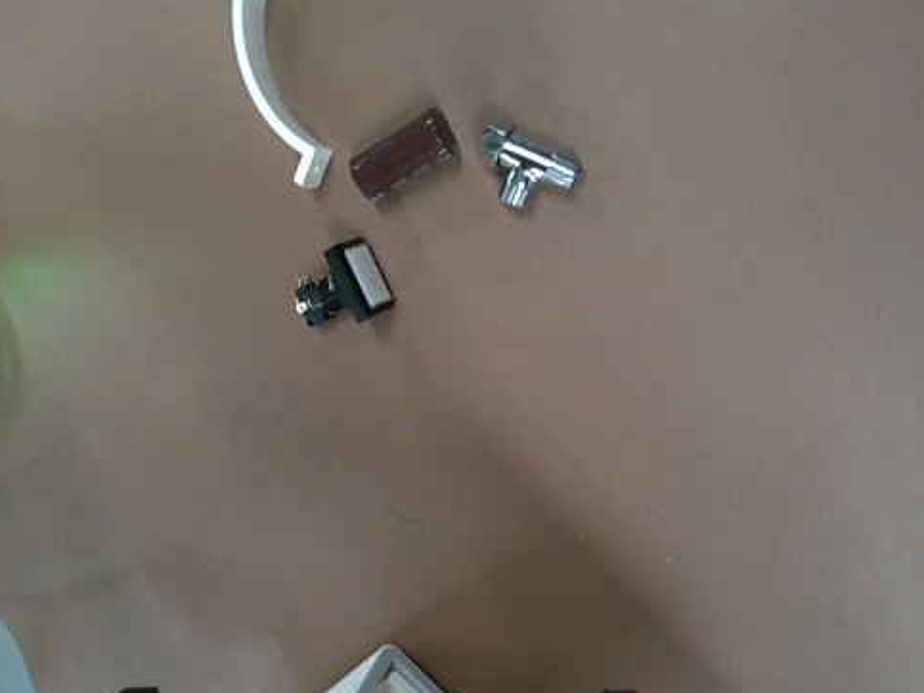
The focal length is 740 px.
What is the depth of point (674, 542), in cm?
49.1
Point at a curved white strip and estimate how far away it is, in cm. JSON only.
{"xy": [261, 89], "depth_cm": 46.1}
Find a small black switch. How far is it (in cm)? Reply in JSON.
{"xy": [347, 286], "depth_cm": 47.2}
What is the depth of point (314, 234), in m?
0.50
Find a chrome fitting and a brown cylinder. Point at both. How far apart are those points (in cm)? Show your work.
Chrome fitting: at (527, 161), depth ≈ 42.0 cm
Brown cylinder: at (402, 154), depth ≈ 44.0 cm
Gap across the image ≈ 7.2 cm
Depth gap = 44.0 − 42.0 = 2.0 cm
Total distance = √(gap across the image² + depth gap²) = √(7.2² + 2.0²) = 7.5 cm
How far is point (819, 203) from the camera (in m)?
0.40
